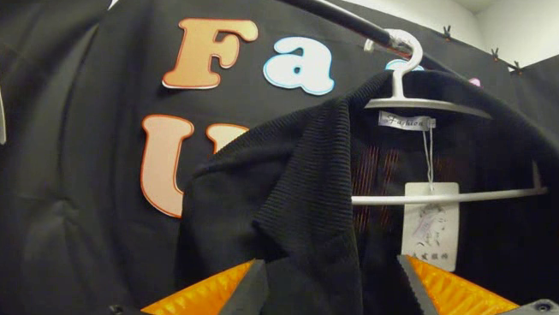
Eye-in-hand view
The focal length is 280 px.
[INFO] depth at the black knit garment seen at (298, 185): 208 millimetres
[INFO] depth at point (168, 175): 777 millimetres
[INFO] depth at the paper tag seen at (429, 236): 194 millimetres
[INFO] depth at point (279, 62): 841 millimetres
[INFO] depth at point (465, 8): 1527 millimetres
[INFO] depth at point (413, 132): 228 millimetres
